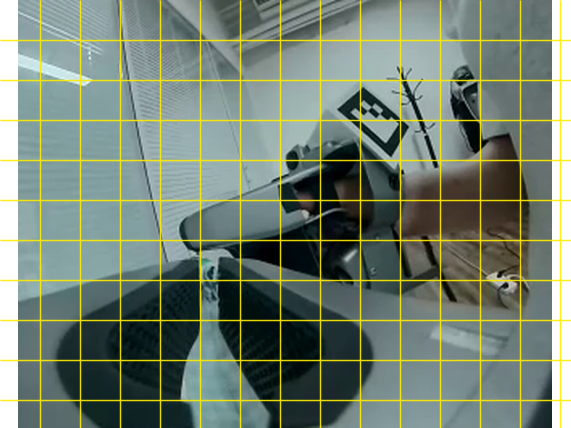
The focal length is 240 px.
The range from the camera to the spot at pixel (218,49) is 187 centimeters.
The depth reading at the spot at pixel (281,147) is 286 centimeters.
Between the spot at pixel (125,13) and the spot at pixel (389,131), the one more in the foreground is the spot at pixel (389,131).
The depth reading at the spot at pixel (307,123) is 281 centimeters.
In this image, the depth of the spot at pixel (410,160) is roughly 276 centimeters.
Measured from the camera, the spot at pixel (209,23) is 176 centimeters away.
